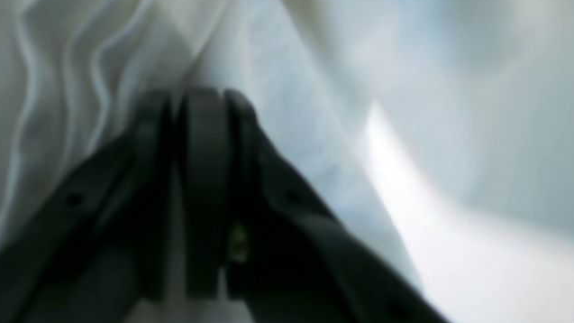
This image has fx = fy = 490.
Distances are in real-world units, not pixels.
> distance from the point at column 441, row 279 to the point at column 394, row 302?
Around 130 mm.
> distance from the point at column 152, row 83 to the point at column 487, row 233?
Around 155 mm.
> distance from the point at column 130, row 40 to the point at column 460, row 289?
Around 149 mm.
